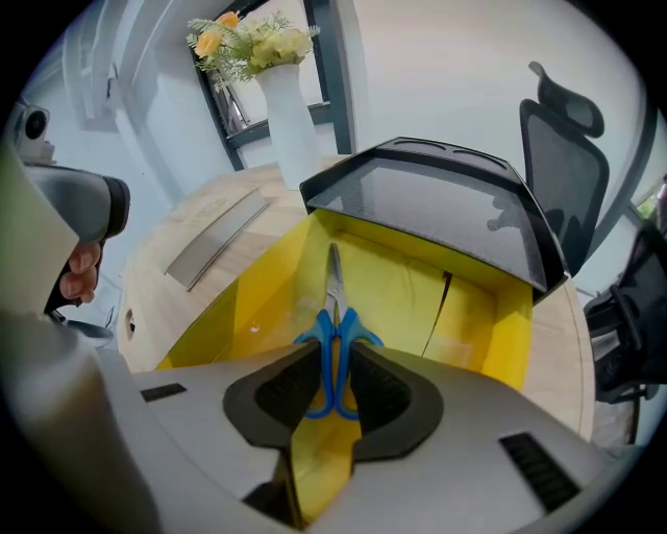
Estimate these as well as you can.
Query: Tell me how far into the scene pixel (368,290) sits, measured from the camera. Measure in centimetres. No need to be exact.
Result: Pixel (368,290) sits about 14 cm away.
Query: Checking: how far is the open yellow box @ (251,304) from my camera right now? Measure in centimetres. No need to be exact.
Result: Maybe 13 cm.
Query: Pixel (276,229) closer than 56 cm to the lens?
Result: yes
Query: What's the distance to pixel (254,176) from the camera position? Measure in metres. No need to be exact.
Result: That's 0.48 m.
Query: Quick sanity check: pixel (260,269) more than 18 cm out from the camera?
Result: no
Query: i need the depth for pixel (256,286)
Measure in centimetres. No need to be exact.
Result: Its depth is about 13 cm.
